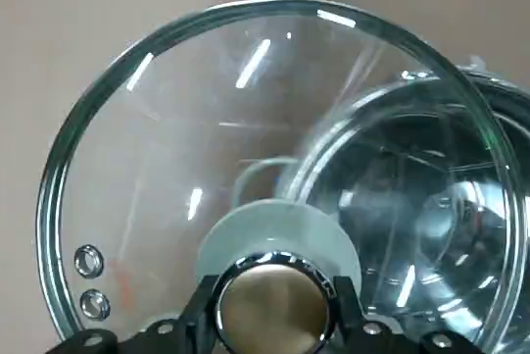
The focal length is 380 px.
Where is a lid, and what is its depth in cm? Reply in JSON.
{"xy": [103, 214], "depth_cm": 24.5}
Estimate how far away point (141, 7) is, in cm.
38.1
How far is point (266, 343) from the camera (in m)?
0.132
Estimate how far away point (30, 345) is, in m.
0.429
